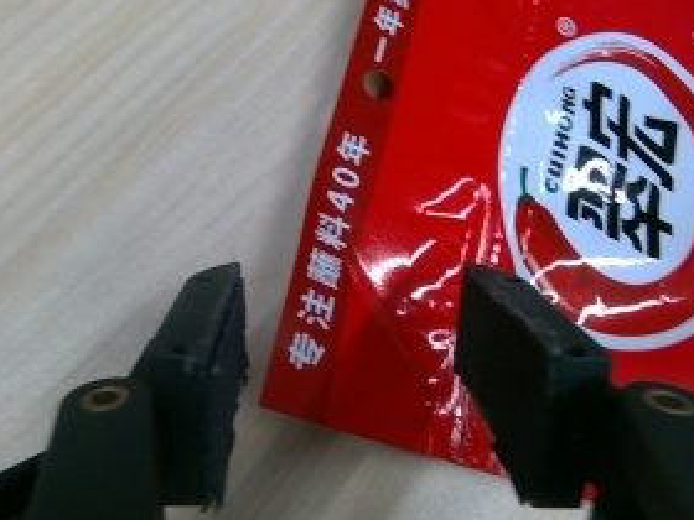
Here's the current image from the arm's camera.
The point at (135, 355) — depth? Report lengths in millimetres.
115 millimetres
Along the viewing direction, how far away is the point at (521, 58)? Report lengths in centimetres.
14.8 centimetres
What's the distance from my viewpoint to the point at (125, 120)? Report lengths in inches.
5.1 inches
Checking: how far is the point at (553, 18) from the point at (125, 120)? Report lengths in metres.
0.119 metres
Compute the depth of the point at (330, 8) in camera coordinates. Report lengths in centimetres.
14.9 centimetres
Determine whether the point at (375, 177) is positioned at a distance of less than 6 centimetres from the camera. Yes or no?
No
